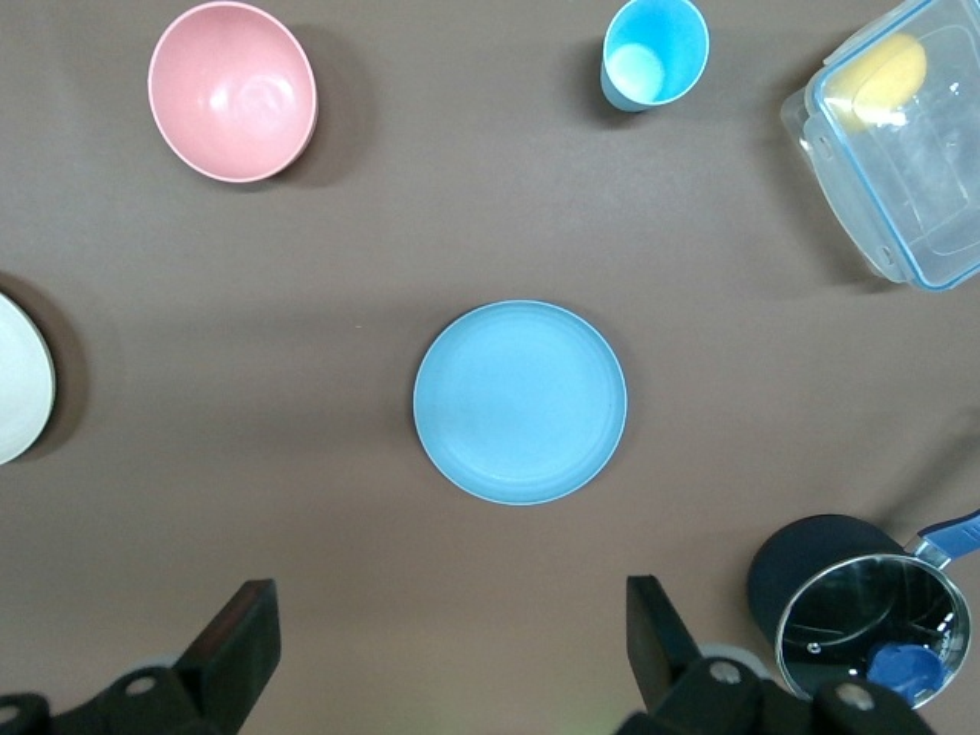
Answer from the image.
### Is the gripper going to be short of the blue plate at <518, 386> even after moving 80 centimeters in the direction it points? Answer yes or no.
No

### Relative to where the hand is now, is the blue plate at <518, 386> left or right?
Right

